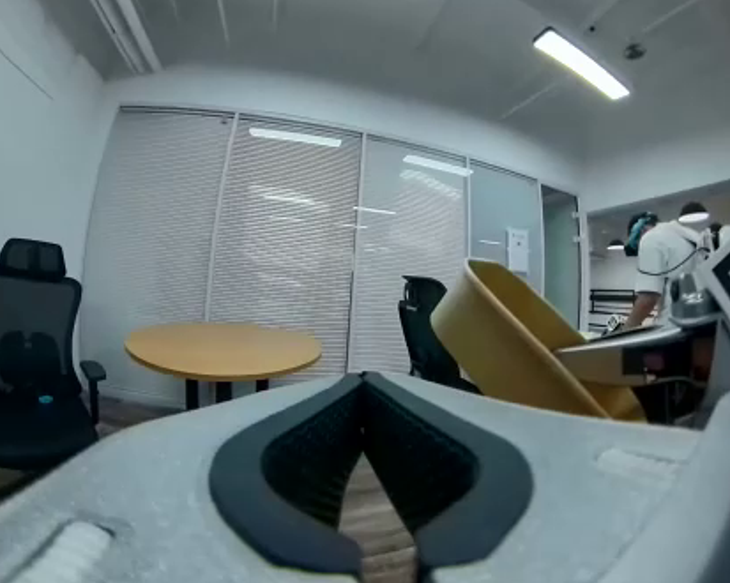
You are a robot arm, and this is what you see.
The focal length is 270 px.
* **distance the surface at (161,196) to the surface at (311,301):** 1.44 metres.
* **distance the surface at (299,216) to the surface at (234,46):** 1.79 metres.
* **lens-to-surface at (437,73) distance:** 2.27 metres.
* **the surface at (175,244) distance from lens:** 1.75 metres.
* **distance camera to the surface at (234,46):** 1.67 metres.
* **the surface at (299,216) depth value:** 2.01 metres.
* **the surface at (161,196) depth estimate:** 1.68 metres.
